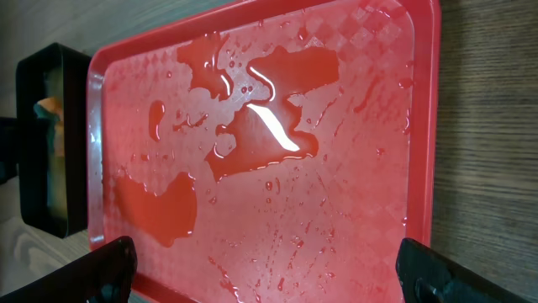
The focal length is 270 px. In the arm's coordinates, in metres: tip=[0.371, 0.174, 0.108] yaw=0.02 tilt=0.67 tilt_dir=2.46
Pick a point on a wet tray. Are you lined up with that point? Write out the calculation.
Wet tray: pixel (336, 169)
Where the gripper would land, going straight down: (351, 198)
Gap right in the image: about -0.011 m
Gap up in the image: about 0.020 m
Image right, in the arm's axes = (cos(yaw), sin(yaw)) = (cos(0.02), sin(0.02)) = (1.000, 0.020)
Image up, in the arm's axes = (-sin(yaw), cos(yaw)) = (-0.020, 1.000)
Move = gap right * image right + gap up * image up = -0.011 * (1.000, 0.020) + 0.020 * (-0.020, 1.000) = (-0.011, 0.020) m
New position = tip + move = (0.371, 0.174) + (-0.011, 0.020) = (0.360, 0.194) m
Distance to move = sqrt((-0.011)^2 + 0.020^2) = 0.023 m
Lined up (within 0.02 m)? 0.023 >= 0.02, so no
